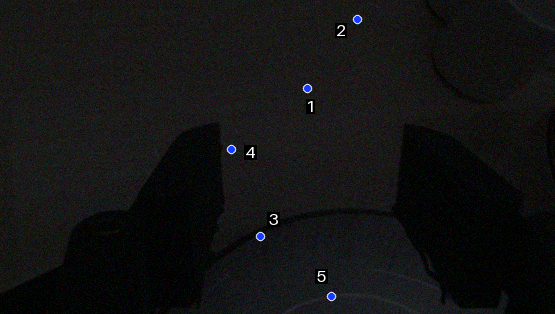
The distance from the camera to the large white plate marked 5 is 17 cm.
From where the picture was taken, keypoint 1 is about 23 cm away.
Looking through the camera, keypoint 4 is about 20 cm away.
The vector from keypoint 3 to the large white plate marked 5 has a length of 5 cm.
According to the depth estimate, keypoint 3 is 15 cm from the camera.
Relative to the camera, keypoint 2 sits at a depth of 27 cm.
